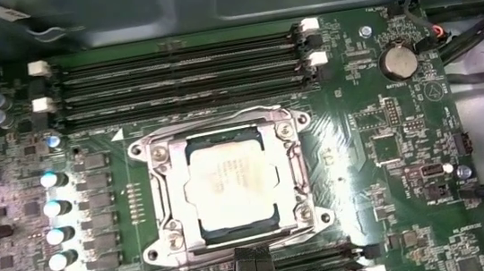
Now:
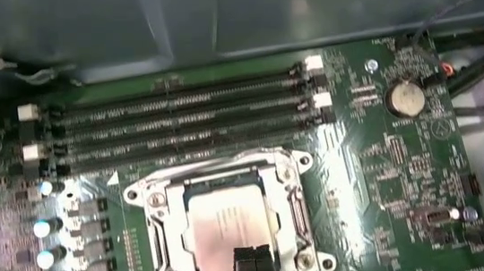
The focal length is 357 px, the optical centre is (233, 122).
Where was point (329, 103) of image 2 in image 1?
[325, 61]
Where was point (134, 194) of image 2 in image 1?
[138, 150]
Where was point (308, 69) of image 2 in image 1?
[304, 30]
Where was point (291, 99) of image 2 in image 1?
[289, 62]
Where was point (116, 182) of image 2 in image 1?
[120, 138]
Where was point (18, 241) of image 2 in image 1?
[26, 194]
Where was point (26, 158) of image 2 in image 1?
[36, 111]
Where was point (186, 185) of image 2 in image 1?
[188, 140]
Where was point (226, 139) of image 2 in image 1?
[226, 98]
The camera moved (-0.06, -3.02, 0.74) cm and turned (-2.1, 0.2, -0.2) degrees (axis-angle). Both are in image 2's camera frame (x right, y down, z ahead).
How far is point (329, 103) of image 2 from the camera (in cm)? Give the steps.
Same point in image 1: (325, 61)
Lens distortion: small
Without the rotation = (325, 61) rotated by (2.1, -0.2, 0.2) degrees = (325, 48)
Disparity in y = 48 - 103 = -55 px
Pixels from centre = 48 - 122 = -74 px
Depth = (focal length * move down - pixels from centre * move ahead) / disparity = (357 * (-3.02) - (-74) * 0.74) / (-55) = (-1078.14 - (-54.76)) / (-55) = -1023.38 / (-55) = 18.6 cm
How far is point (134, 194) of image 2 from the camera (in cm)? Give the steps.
Same point in image 1: (138, 150)
Lens distortion: small
Without the rotation = (138, 150) rotated by (2.1, -0.2, 0.2) degrees = (137, 137)
Disparity in y = 137 - 194 = -57 px
Pixels from centre = 137 - 122 = 15 px
Depth = (focal length * move down - pixels from centre * move ahead) / disparity = (357 * (-3.02) - 15 * 0.74) / (-57) = (-1078.14 - 11.1) / (-57) = -1089.24 / (-57) = 19.1 cm
